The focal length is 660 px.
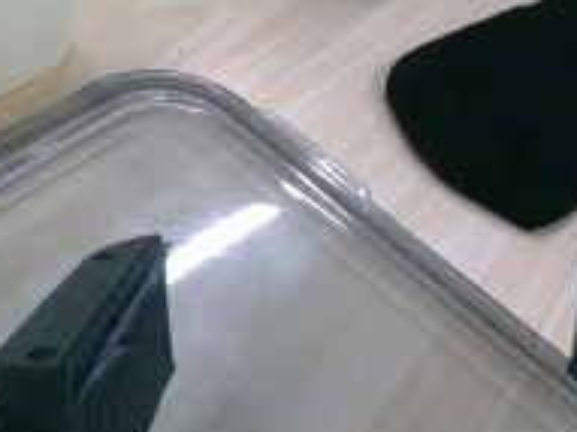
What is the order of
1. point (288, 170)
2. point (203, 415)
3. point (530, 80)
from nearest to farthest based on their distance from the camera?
point (203, 415), point (288, 170), point (530, 80)

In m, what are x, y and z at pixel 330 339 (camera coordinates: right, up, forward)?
(0.011, -0.031, 0.165)

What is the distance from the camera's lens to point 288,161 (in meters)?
0.197

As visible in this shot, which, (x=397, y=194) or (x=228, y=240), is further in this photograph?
(x=397, y=194)

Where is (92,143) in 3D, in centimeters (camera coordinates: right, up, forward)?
(-5.4, 2.0, 18.3)

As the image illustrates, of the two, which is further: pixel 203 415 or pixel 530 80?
pixel 530 80

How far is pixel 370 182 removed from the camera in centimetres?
20.1

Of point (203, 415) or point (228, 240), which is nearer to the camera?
point (203, 415)

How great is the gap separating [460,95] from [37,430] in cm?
19.5

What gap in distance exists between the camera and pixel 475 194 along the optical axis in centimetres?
20.7

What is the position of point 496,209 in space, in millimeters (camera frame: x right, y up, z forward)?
(66, 2, 206)

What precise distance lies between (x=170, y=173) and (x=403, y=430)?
0.092m

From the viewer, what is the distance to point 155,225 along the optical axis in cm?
17.3

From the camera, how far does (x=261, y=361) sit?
15.7cm

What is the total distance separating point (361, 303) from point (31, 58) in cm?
11.1

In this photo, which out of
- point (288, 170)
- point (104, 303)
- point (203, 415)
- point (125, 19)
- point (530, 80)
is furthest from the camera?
point (530, 80)

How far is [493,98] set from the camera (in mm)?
233

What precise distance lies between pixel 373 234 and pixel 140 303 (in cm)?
11.1

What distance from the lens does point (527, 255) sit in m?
0.199

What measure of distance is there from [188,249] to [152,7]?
9.7cm

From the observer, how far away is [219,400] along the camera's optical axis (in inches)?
5.88

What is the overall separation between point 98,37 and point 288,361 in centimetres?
12.0

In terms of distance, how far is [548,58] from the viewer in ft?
0.839
